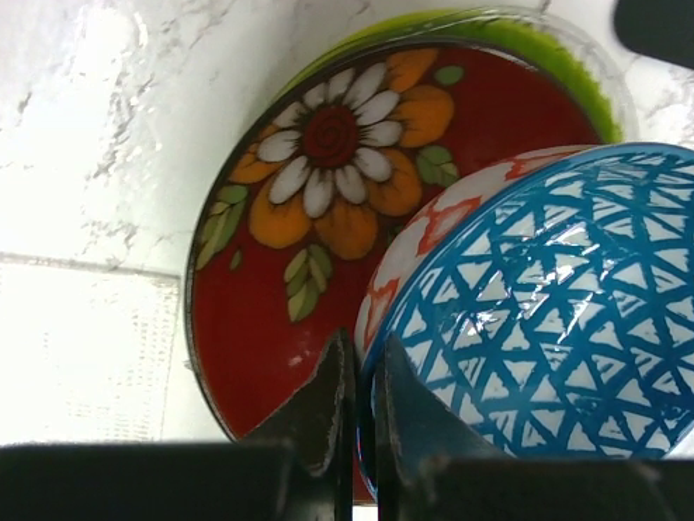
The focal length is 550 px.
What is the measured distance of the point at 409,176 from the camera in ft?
0.58

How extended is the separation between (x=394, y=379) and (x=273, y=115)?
0.259 ft

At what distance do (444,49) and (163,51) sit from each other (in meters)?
0.08

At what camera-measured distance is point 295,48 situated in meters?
0.18

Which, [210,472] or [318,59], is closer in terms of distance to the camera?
[210,472]

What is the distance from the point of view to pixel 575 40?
0.19 metres

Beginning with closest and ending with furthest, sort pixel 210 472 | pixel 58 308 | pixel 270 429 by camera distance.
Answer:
pixel 210 472, pixel 270 429, pixel 58 308

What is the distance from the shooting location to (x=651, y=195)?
0.14 meters

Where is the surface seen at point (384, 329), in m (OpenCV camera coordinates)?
(0.008, 0.014, 0.111)

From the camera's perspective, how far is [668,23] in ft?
0.66

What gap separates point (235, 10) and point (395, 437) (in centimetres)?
14.1

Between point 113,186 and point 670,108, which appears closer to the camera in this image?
point 113,186

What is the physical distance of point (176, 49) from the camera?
0.554 ft

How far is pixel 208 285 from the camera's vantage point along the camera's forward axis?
156 millimetres

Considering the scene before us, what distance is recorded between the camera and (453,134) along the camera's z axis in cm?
17.8

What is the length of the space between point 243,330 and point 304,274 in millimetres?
25

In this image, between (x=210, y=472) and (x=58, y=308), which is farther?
(x=58, y=308)

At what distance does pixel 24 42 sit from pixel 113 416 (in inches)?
5.13

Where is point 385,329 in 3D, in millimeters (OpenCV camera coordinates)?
(8, 14, 111)

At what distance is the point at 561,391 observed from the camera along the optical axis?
0.17 meters

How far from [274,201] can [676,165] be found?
0.10 m

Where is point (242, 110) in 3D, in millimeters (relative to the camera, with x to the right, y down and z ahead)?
(-33, -48, 180)

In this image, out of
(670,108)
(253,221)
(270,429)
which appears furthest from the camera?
(670,108)
